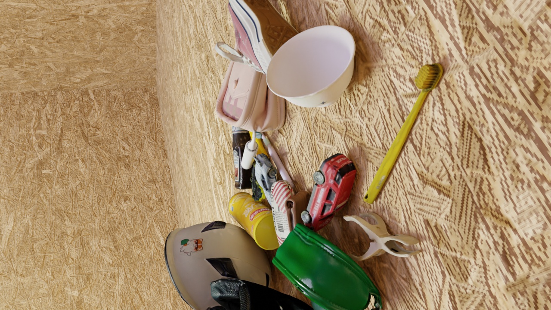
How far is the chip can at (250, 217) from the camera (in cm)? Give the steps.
Edge pixels: (233, 195), (278, 245)
Actual size across the line of sight ≈ 14.6 cm
Apparent size = √((278 − 233)² + (245 − 195)²) = 67 px
Focal length ≈ 390 px
Distance = focal length × actual size ÷ apparent size = 390 × 14.6 ÷ 67 = 85.0 cm
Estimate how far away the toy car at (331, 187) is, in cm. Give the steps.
Edge pixels: (340, 153), (317, 231)
Actual size across the line of sight ≈ 11.0 cm
Apparent size = √((340 − 317)² + (231 − 153)²) = 81 px
Distance = focal length × actual size ÷ apparent size = 390 × 11.0 ÷ 81 = 53.0 cm
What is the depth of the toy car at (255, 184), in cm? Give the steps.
Edge pixels: (253, 164), (263, 200)
Actual size across the line of sight ≈ 8.0 cm
Apparent size = √((263 − 253)² + (200 − 164)²) = 37 px
Distance = focal length × actual size ÷ apparent size = 390 × 8.0 ÷ 37 = 84.3 cm
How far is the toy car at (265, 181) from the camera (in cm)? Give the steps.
Edge pixels: (254, 157), (271, 204)
Actual size across the line of sight ≈ 9.7 cm
Apparent size = √((271 − 254)² + (204 − 157)²) = 50 px
Distance = focal length × actual size ÷ apparent size = 390 × 9.7 ÷ 50 = 75.7 cm
